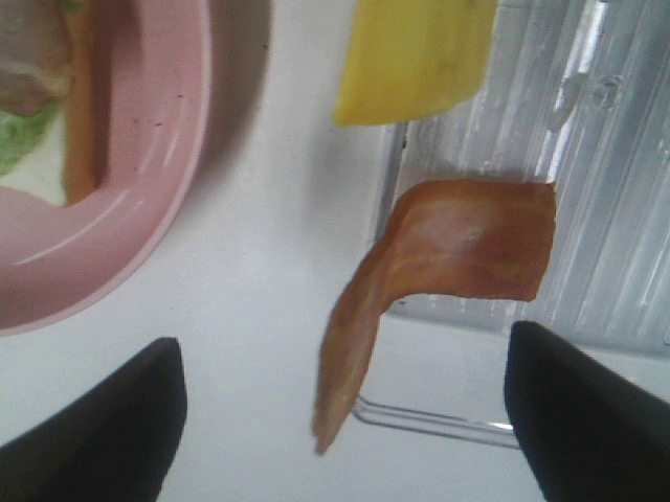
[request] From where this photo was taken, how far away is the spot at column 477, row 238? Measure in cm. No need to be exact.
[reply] Depth: 18 cm.
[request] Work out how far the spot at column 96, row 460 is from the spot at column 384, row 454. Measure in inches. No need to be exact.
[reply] I'd say 7 in.
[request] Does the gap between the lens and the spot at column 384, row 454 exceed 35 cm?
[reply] No.
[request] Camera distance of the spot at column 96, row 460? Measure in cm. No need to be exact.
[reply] Around 8 cm.
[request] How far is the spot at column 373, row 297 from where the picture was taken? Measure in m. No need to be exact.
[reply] Estimated at 0.13 m.
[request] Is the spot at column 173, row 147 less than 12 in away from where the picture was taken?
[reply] Yes.
